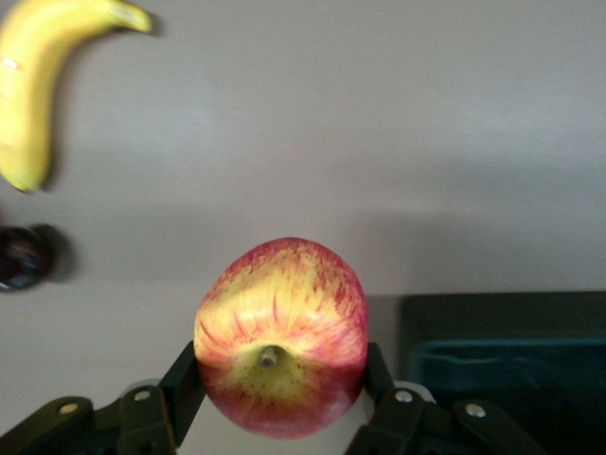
**Give the 3D distance separating the small red-and-yellow streaked apple at (281, 334) and the spot at pixel (0, 301). Roughly is fine.**
40 cm

**What distance separates the spot at pixel (411, 239) from the camera? Roughly is fine.**
34 cm

**Work out how far the spot at pixel (221, 384) is from the spot at pixel (411, 239). Roughly is fine.**
25 cm

**From the camera, how far is the small red-and-yellow streaked apple at (281, 334)? Roughly is fine.**
12 cm

**How far off is the spot at pixel (350, 30) from whoever took this picture? Roughly is fine.**
30 cm

